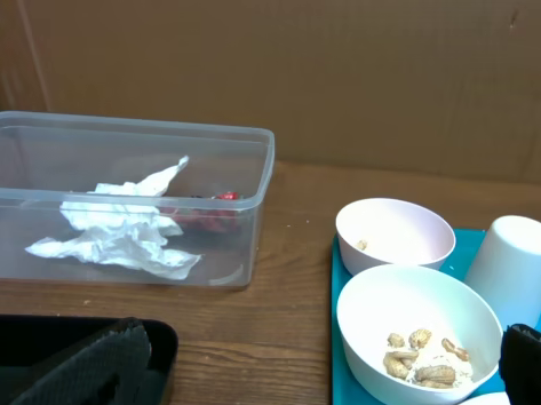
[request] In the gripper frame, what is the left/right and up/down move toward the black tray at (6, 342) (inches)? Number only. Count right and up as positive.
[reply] -8.6, -4.8
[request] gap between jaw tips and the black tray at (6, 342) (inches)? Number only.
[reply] 10.8
